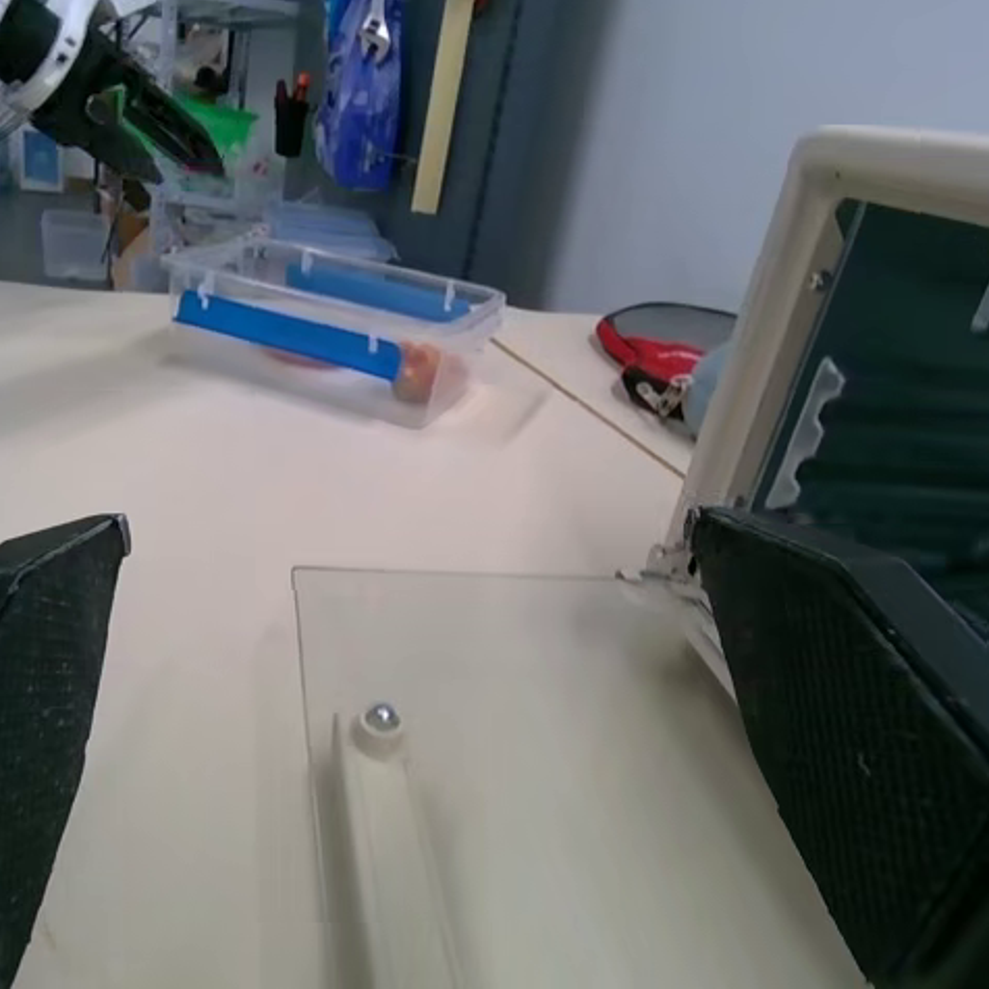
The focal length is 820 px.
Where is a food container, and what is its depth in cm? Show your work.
Position in the image: (358, 335)
Opposite edges: (178, 295), (475, 363)
Size in the image = √((475 - 178)² + (363 - 295)²) = 305 px
True size ≈ 18.6 cm
Distance from the camera = focal length × true size / size in the image = 820 × 18.6 / 305 = 50.0 cm
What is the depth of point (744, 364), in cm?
27.1
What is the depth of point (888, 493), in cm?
28.9
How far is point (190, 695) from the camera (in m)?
0.257
